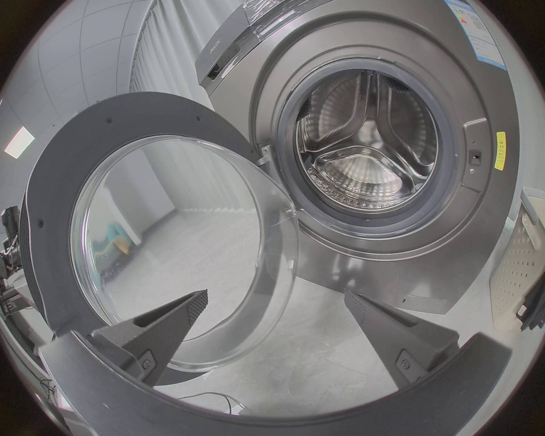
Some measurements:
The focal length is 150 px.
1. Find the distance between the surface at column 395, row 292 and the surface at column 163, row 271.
1525 millimeters
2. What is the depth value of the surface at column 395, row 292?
284 millimeters
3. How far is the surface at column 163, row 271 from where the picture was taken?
1074 millimeters
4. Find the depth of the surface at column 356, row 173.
474 millimeters
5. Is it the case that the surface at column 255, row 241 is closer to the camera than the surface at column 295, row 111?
no
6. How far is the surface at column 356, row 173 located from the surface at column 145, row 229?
3407 millimeters
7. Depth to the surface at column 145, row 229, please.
2350 millimeters
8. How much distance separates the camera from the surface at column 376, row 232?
244 millimeters
